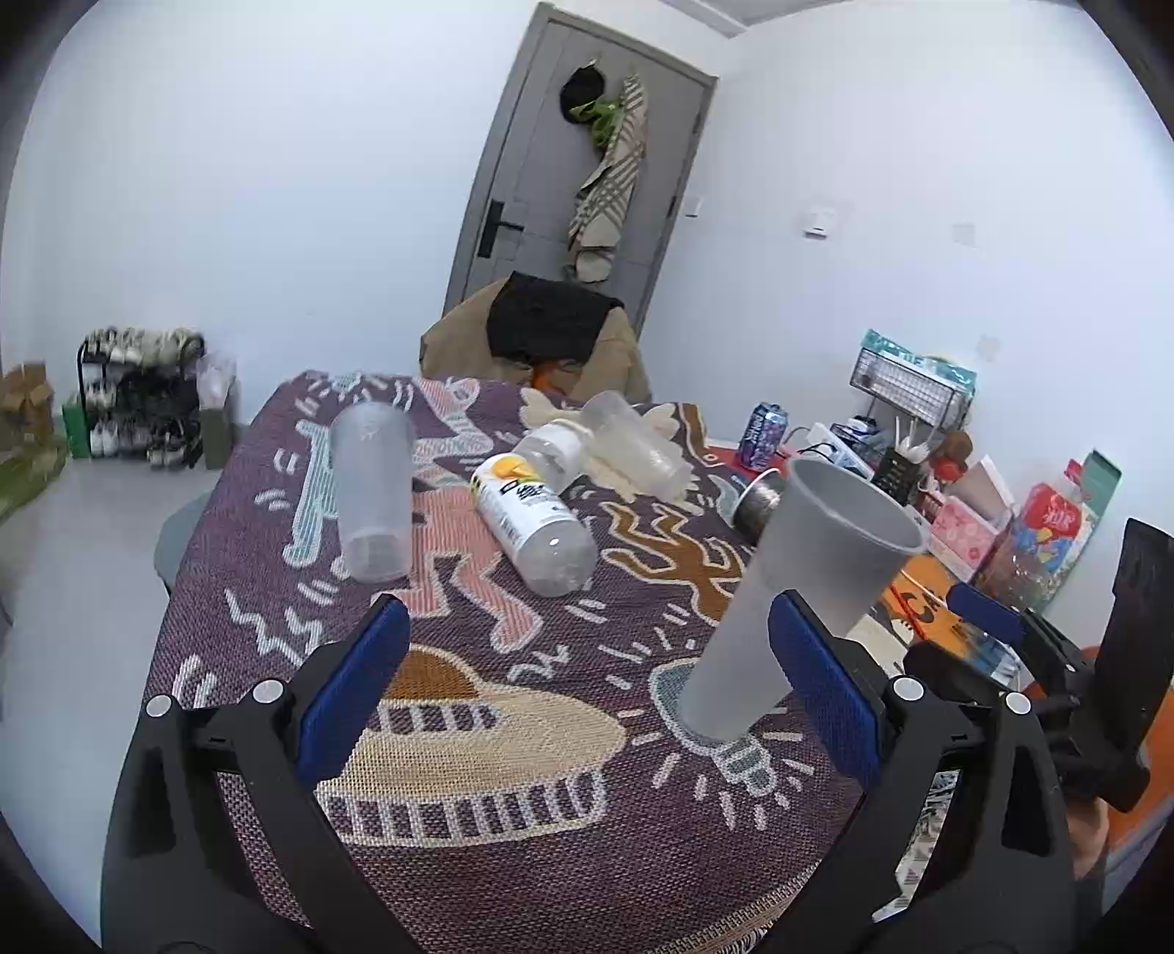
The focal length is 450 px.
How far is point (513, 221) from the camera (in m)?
1.581
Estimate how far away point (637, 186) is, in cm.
166.7
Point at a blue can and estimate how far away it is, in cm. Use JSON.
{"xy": [764, 435], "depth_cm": 72.1}
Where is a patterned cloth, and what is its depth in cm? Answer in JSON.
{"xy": [523, 793], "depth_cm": 19.9}
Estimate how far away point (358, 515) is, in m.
0.292
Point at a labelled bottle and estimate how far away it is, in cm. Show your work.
Pixel: (552, 551)
Opposite edges: (501, 545), (564, 503)
Size in pixels = sqrt((564 - 501)**2 + (545 - 503)**2) = 76 px
Physical size ~ 6.1 cm
Distance = focal length * physical size / size in pixels = 450 * 6.1 / 76 = 36.1 cm
